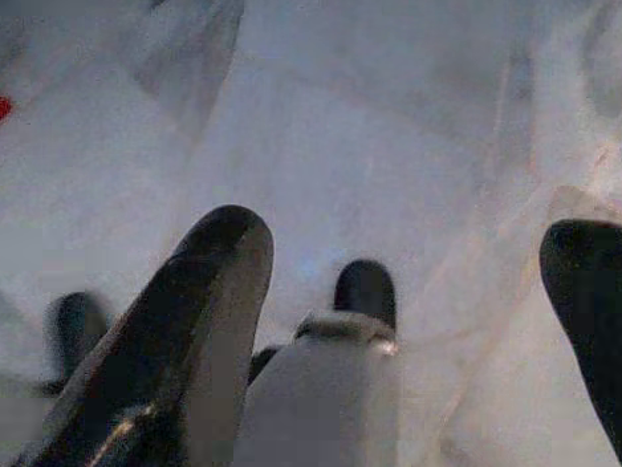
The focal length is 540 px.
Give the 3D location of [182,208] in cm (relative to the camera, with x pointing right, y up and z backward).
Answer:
(-15.1, 3.0, -64.1)

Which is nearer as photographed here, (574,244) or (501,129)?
(574,244)

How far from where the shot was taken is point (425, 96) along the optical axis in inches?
23.68

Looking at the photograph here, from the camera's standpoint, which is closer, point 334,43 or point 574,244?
point 574,244

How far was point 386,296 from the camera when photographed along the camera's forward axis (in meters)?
0.596

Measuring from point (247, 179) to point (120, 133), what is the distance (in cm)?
16.5

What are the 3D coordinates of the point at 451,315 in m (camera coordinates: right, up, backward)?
(0.157, -0.090, -0.600)

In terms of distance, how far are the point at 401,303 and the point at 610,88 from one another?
33.9 centimetres

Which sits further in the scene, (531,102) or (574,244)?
(531,102)

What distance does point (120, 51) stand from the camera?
64.8cm

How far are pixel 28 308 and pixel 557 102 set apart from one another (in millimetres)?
662

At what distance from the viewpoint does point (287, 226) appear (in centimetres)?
62.6

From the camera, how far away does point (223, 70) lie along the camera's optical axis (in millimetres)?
633

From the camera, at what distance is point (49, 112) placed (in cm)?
65.8

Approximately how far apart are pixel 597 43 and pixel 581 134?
4.22 inches

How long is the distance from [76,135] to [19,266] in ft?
0.556

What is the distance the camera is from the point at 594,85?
57.9cm

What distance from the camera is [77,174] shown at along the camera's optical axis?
2.144 ft

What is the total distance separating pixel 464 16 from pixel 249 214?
1.921 ft

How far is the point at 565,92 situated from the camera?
0.582 metres

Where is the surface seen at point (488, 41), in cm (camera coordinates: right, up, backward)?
(20.3, 22.0, -59.1)
